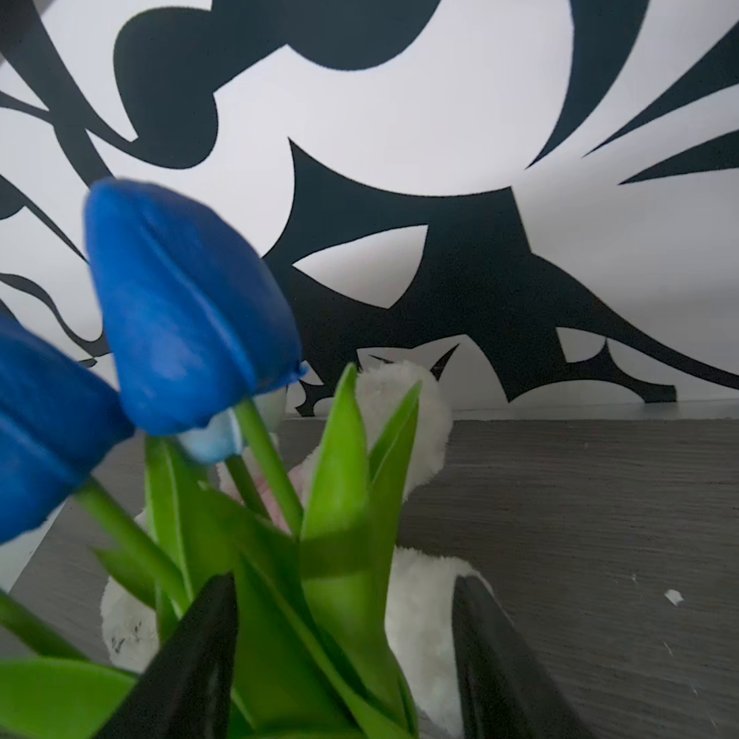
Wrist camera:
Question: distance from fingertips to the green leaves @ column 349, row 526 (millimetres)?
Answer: roughly 13 millimetres

